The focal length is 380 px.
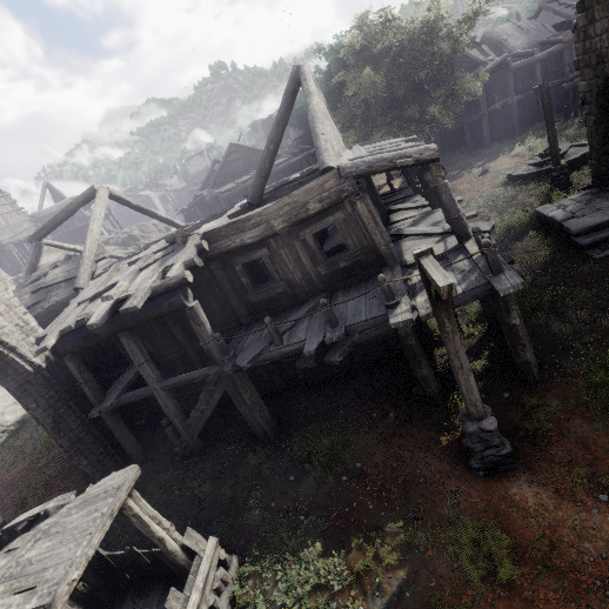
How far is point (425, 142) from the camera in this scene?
43.4 m

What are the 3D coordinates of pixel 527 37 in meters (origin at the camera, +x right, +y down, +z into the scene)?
(18.80, -22.53, 32.88)

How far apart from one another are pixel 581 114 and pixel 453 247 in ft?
82.5

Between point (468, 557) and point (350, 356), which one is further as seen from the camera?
point (350, 356)

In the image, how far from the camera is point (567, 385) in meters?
8.35

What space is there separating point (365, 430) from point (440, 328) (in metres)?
4.45

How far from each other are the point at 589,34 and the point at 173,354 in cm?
1766

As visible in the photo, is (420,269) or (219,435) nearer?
(420,269)

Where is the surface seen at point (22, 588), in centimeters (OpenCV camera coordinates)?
(-400, 404, 515)

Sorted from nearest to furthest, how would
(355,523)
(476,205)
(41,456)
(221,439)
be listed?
(355,523)
(221,439)
(41,456)
(476,205)

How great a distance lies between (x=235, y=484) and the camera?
9.79 m

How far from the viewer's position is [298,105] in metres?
47.6

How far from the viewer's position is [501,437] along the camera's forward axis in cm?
708

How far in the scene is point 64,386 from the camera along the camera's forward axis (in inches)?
473

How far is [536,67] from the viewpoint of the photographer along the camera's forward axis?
97.0 feet

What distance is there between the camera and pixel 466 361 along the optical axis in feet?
21.7

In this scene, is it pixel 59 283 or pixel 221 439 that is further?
pixel 59 283

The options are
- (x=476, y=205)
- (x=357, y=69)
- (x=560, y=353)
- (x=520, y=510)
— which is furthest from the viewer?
(x=357, y=69)

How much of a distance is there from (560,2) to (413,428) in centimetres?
4354

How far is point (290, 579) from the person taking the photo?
275 inches

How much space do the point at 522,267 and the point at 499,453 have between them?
347 inches

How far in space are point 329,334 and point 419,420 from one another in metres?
3.19

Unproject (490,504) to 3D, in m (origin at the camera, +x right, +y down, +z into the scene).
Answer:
(3.43, 3.70, 6.85)
